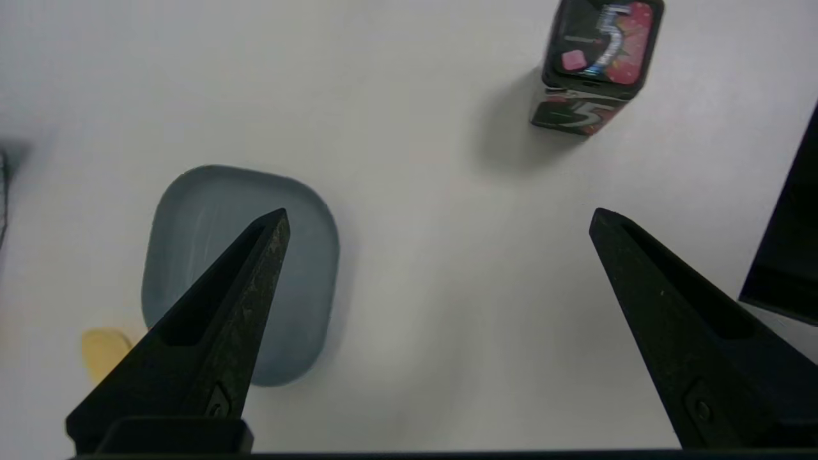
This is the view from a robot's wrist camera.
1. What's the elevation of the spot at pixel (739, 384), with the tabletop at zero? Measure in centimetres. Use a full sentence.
Measured up from the tabletop, the spot at pixel (739, 384) is at 17.8 cm.
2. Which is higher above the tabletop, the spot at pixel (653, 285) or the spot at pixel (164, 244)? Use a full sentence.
Of the spot at pixel (653, 285) and the spot at pixel (164, 244), the spot at pixel (653, 285) is higher.
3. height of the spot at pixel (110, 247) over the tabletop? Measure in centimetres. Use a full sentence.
Relative to the tabletop, the height of the spot at pixel (110, 247) is 0.0 cm.
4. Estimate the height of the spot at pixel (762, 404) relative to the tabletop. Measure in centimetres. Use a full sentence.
Measured up from the tabletop, the spot at pixel (762, 404) is at 18.3 cm.
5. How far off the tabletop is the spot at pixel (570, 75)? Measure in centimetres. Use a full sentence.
Measured up from the tabletop, the spot at pixel (570, 75) is at 7.9 cm.
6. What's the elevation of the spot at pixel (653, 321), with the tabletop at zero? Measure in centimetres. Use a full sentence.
Relative to the tabletop, the height of the spot at pixel (653, 321) is 15.3 cm.
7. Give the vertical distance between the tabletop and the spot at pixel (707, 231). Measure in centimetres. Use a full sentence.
Measured up from the tabletop, the spot at pixel (707, 231) is at 0.0 cm.
